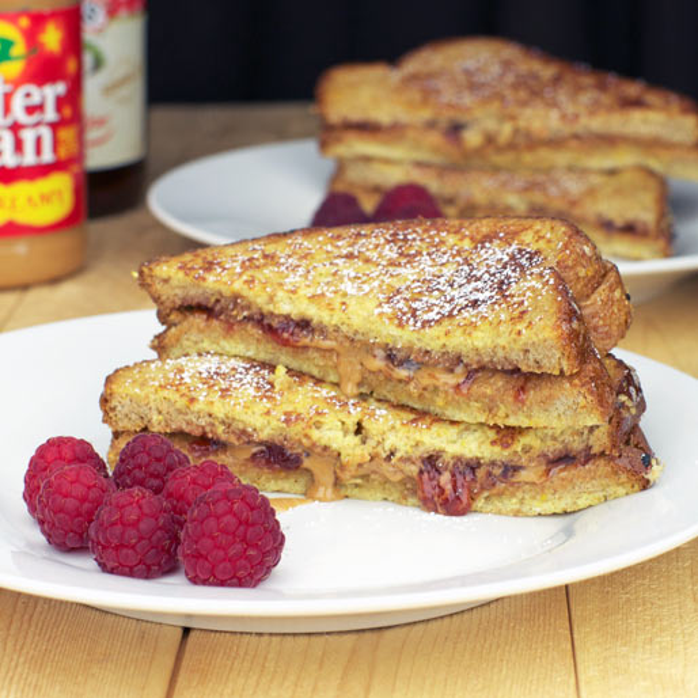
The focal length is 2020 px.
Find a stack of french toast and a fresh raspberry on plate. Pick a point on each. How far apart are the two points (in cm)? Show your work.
Stack of french toast: at (399, 364), depth: about 50.0 cm
Fresh raspberry on plate: at (231, 538), depth: about 43.2 cm
Difference across the image: about 5.2 cm
Depth difference = 50.0 - 43.2 = 6.8 cm
Distance = sqrt(difference across the image^2 + depth difference^2) = sqrt(5.2^2 + 6.8^2) = 8.6 cm
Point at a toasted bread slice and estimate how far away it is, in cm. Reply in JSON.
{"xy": [357, 440], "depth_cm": 49.8}
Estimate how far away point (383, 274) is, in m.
0.51
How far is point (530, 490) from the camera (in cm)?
49.1
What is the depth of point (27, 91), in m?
0.63
